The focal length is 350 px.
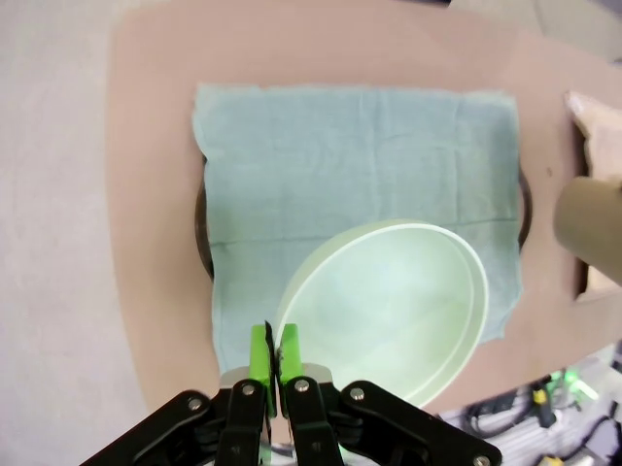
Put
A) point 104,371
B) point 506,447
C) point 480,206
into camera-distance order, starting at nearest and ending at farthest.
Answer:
point 480,206 < point 506,447 < point 104,371

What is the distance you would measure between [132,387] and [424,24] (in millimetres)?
1206

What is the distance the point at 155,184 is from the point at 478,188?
15.76 inches

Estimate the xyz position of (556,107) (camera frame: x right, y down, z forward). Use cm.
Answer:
(40.2, -21.1, 43.1)

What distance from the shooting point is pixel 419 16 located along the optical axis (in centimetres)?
38.7

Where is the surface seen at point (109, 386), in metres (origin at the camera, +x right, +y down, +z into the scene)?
(-0.642, 0.487, 0.976)

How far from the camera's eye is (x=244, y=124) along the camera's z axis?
36.4 cm

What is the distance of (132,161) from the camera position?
0.36 metres

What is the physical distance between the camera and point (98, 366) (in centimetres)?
96.3

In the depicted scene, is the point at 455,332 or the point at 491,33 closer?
the point at 455,332

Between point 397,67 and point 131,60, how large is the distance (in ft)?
1.07

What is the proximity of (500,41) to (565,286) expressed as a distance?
1.332 feet

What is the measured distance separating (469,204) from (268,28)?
0.33 meters

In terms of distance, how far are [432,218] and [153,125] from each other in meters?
0.35

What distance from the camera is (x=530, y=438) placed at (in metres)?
0.71

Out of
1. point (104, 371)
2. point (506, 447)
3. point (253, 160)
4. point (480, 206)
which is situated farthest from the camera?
point (104, 371)

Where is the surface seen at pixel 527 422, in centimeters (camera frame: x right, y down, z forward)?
(57.6, 47.1, 69.2)

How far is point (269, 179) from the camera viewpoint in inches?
15.02

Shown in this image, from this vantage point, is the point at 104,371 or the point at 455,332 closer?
the point at 455,332

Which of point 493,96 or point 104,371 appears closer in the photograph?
point 493,96

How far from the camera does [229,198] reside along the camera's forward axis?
37.7cm

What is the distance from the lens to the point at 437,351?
0.602 ft

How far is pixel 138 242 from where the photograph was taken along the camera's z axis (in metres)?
0.38
